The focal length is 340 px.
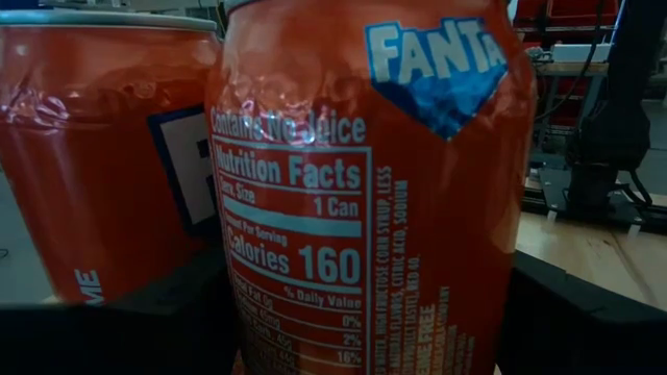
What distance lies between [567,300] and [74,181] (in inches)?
4.35

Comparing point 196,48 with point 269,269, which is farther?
point 196,48

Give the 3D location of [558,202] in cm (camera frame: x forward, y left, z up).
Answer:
(55.9, -37.1, -1.9)

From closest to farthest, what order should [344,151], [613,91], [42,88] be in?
[344,151] < [42,88] < [613,91]

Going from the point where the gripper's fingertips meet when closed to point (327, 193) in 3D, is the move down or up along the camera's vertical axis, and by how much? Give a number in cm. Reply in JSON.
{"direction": "up", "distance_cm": 1.9}

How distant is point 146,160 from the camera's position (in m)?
0.085

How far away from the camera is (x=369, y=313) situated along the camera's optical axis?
6.0 centimetres

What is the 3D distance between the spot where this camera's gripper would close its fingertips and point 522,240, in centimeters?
46.9

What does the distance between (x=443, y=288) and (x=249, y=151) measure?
42 mm

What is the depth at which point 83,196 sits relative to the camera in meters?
0.082

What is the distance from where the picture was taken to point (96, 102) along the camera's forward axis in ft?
0.247

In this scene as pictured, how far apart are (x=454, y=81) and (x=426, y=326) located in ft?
0.143

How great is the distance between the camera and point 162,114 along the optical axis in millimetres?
83

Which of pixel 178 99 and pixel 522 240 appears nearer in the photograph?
pixel 178 99

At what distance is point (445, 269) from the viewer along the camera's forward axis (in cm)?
6.0

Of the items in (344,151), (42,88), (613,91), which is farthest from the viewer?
(613,91)

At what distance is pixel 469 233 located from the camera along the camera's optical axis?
0.060m

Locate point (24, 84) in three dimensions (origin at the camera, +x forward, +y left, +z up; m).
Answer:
(0.074, 0.069, 0.024)

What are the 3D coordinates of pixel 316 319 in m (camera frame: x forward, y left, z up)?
(0.062, 0.004, -0.024)

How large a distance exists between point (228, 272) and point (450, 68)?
0.202 ft

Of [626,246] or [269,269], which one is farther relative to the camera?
[626,246]

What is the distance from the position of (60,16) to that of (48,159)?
3.2cm

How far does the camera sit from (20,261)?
1.848 metres

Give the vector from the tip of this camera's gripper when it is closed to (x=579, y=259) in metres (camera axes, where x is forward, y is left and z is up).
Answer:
(0.335, -0.315, -0.072)

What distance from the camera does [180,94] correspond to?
0.086 m

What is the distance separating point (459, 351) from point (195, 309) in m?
0.053

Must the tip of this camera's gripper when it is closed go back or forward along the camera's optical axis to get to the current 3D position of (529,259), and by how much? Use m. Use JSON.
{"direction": "back", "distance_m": 0.026}
